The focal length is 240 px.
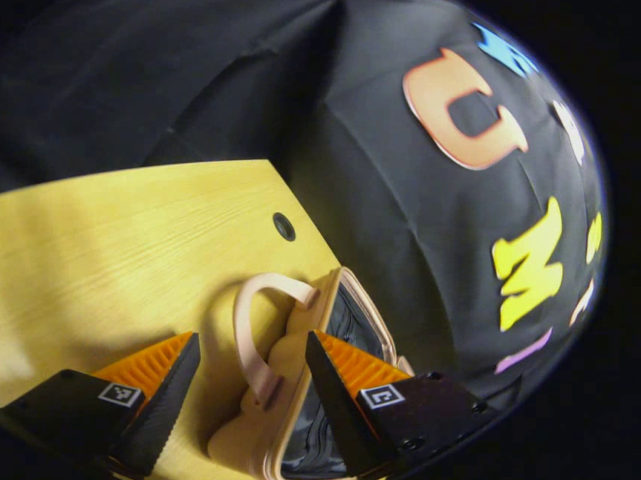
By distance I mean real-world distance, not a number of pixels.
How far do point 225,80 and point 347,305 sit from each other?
510mm

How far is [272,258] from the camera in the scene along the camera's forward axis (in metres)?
0.285

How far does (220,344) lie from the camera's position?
0.158m

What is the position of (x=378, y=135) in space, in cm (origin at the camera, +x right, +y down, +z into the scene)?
(12.0, -21.7, 39.5)

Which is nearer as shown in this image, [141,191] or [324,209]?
[141,191]

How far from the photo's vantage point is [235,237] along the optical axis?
0.783ft

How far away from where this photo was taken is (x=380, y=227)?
469 mm

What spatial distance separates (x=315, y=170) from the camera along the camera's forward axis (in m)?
0.445

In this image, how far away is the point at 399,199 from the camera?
0.440m

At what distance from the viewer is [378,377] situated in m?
0.089

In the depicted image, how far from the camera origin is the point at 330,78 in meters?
0.350

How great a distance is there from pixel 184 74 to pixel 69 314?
47.7 centimetres

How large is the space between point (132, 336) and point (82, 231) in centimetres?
8.4

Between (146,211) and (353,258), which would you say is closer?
(146,211)

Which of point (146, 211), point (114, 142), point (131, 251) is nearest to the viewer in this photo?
point (131, 251)

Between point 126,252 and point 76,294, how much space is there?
0.173ft

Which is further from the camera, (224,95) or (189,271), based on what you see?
(224,95)

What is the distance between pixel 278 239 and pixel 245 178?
11.3cm

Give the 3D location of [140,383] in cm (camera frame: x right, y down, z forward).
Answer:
(-6.8, 7.0, 5.7)

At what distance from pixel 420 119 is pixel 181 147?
525 mm

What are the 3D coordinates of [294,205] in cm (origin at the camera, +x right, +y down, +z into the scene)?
(-4.8, -7.6, 44.4)

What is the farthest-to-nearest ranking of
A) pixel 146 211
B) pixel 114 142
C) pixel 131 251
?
pixel 114 142
pixel 146 211
pixel 131 251

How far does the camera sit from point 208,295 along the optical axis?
171 mm
